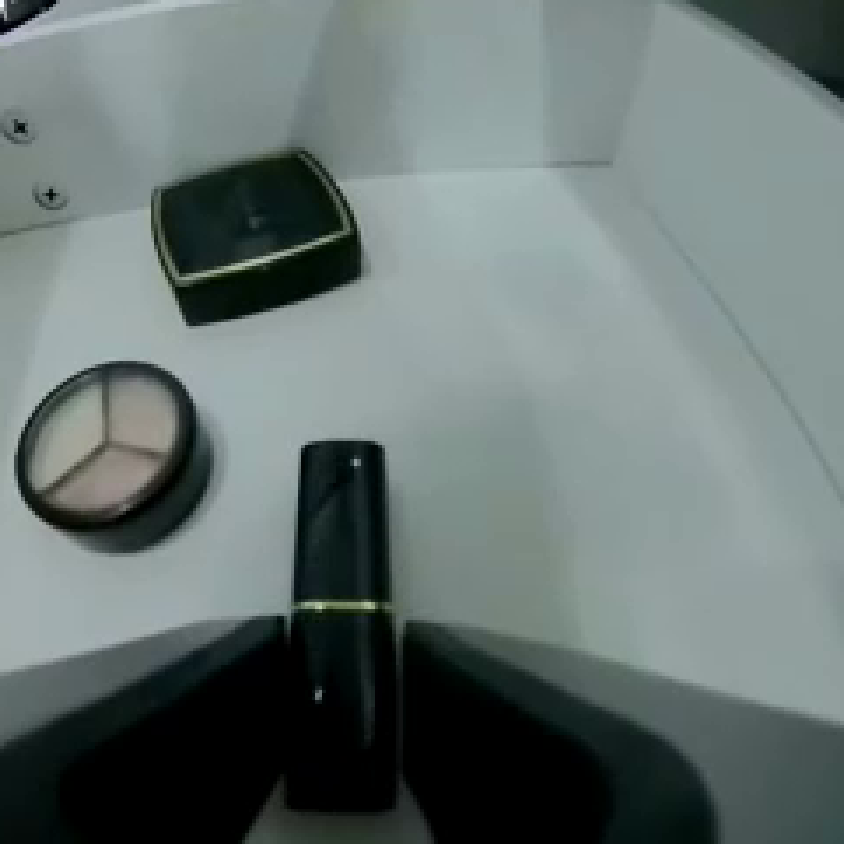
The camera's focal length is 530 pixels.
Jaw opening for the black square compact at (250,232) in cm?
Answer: 6.3
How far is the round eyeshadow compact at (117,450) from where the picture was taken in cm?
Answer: 12.5
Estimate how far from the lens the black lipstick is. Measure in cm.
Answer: 12.1
